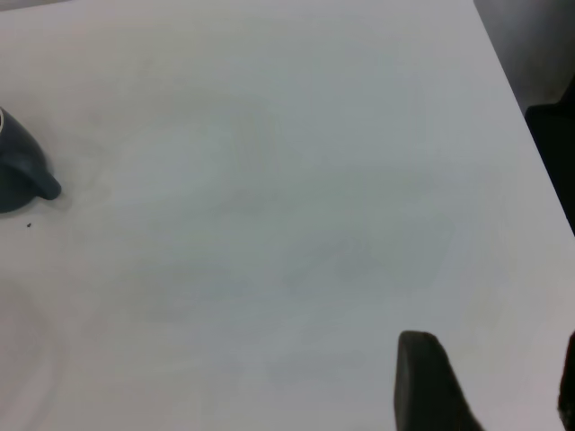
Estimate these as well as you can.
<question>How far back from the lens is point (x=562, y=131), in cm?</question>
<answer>90.5 centimeters.</answer>
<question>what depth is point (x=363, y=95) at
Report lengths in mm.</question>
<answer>614 millimeters.</answer>
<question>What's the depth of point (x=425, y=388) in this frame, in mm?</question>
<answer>98 millimeters.</answer>
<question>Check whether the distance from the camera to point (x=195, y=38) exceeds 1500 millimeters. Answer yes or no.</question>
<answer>No.</answer>
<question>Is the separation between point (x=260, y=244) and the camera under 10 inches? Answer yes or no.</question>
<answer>No.</answer>
